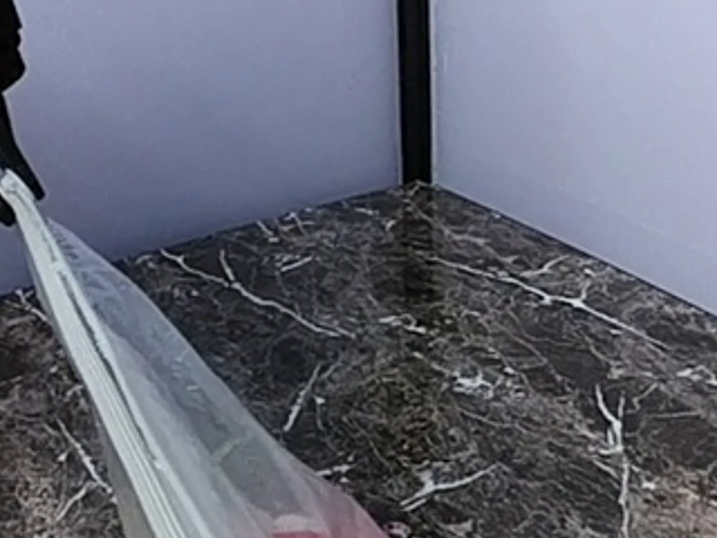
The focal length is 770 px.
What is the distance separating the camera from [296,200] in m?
0.96

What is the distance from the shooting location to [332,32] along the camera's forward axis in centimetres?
91.0

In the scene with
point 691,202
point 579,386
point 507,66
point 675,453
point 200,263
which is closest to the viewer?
point 675,453

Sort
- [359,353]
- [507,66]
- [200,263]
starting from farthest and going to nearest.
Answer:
[507,66], [200,263], [359,353]

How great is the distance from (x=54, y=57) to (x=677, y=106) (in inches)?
24.18

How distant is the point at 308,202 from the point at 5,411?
51.1 centimetres

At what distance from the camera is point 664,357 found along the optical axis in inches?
22.77

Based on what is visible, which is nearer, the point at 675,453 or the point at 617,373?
the point at 675,453

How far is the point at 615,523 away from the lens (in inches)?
16.43

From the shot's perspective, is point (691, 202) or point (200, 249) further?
point (200, 249)

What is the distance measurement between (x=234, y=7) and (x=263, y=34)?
4.9cm

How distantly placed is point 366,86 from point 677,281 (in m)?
0.47

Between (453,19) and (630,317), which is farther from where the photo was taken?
(453,19)

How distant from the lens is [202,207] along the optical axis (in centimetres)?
88.9

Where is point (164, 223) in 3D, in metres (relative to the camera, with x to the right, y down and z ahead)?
(-0.224, -0.054, 0.869)

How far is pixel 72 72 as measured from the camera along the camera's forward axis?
0.75 meters

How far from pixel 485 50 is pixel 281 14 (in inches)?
9.50

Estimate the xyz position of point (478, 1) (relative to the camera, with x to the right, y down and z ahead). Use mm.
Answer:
(138, -313, 854)

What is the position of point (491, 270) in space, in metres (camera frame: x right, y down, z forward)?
(0.128, 0.001, 0.732)

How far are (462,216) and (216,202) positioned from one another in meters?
0.29

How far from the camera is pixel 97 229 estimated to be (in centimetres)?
82.4

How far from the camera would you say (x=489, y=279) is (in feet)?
2.34

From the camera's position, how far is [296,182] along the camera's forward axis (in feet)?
3.12
